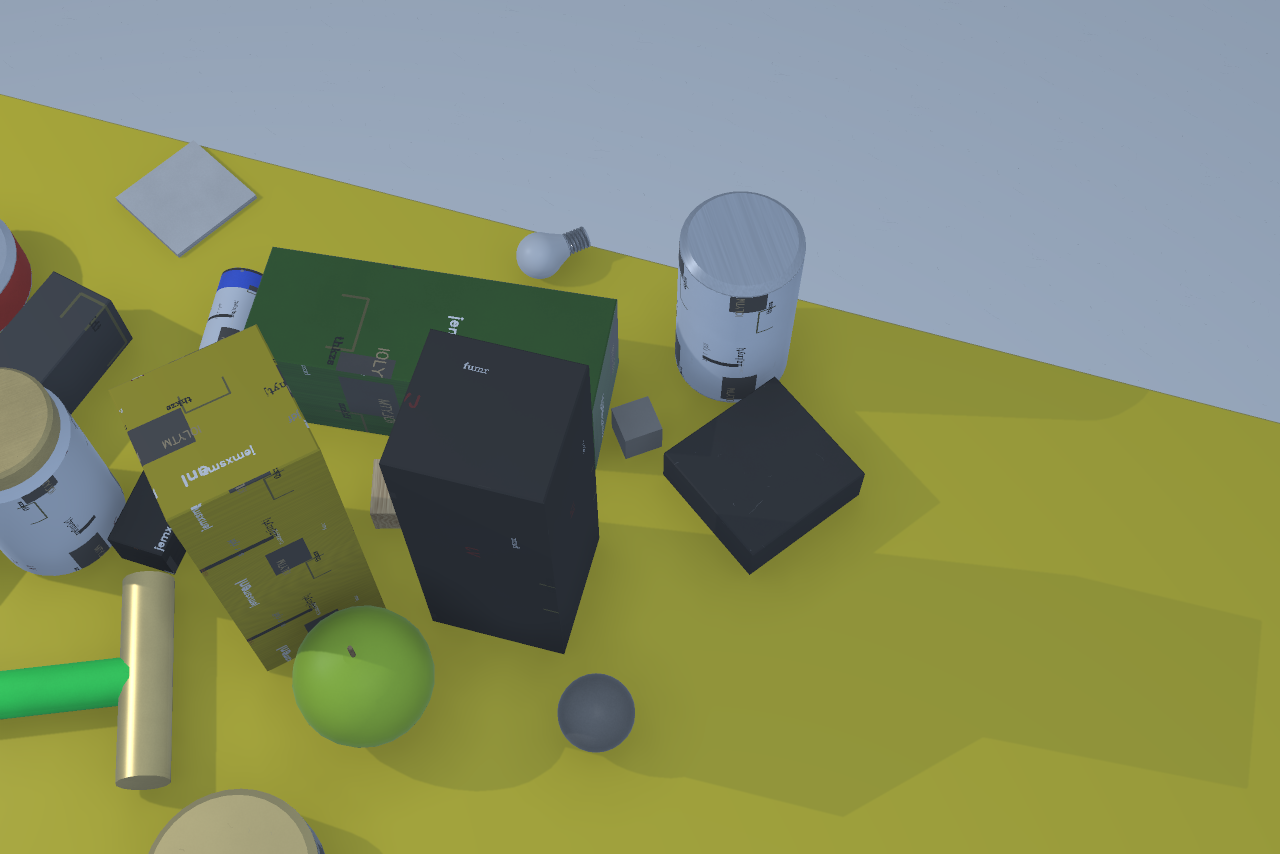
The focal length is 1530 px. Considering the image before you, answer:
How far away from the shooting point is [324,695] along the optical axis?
0.748 m

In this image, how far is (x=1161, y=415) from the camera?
886 millimetres

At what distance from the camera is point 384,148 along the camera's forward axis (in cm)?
214.0

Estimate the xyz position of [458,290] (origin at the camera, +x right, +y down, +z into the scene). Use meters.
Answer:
(-0.099, -0.075, 0.841)

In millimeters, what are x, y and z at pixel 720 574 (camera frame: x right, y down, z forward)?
(44, 81, 841)

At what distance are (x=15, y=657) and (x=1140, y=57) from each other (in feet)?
6.135

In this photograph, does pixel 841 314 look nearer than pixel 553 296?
No

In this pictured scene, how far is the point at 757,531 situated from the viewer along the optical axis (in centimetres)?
82.1

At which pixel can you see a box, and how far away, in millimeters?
(247,491), 654 millimeters

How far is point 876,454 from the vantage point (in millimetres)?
874

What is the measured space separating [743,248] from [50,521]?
382 mm

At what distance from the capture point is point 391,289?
84.1 cm

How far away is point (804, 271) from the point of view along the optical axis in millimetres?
2046

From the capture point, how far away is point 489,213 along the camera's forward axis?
6.855 ft

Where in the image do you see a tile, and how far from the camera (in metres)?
(186, 198), 0.952 metres

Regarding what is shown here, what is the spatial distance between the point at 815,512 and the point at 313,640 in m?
0.273

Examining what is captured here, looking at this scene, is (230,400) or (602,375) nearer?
(230,400)

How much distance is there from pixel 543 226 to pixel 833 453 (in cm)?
129.2

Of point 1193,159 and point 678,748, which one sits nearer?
point 678,748
